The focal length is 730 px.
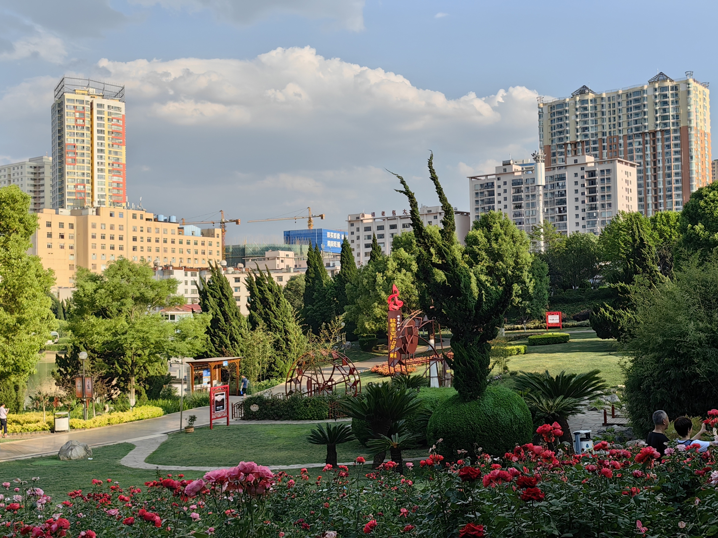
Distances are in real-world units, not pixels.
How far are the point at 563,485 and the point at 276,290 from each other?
112ft

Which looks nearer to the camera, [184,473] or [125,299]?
[184,473]

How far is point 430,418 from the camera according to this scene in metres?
13.3

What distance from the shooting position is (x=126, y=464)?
52.5 feet

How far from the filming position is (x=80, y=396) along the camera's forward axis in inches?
950

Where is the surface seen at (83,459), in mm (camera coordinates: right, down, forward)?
(-6041, 4218, 17001)

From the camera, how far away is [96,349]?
27614mm

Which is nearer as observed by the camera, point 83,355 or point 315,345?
point 83,355

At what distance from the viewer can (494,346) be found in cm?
3024

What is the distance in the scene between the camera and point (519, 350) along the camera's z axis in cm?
3526

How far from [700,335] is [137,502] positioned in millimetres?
10290

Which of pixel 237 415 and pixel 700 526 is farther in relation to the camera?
pixel 237 415

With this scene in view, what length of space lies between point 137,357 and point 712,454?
25479 millimetres

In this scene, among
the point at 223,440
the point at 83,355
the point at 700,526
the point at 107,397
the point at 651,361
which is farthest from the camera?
the point at 107,397

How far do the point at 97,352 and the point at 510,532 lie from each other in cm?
2630

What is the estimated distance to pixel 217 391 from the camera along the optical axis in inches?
944

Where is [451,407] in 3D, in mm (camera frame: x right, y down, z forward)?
(1520, 2256, 11794)

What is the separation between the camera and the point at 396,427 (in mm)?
12516

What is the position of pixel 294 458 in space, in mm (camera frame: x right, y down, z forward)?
(-1295, 3912, 15300)

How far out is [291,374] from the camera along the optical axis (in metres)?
25.9

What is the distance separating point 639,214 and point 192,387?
131ft

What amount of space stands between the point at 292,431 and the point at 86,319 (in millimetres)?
11777

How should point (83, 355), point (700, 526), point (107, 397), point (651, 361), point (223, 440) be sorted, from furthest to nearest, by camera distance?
point (107, 397)
point (83, 355)
point (223, 440)
point (651, 361)
point (700, 526)
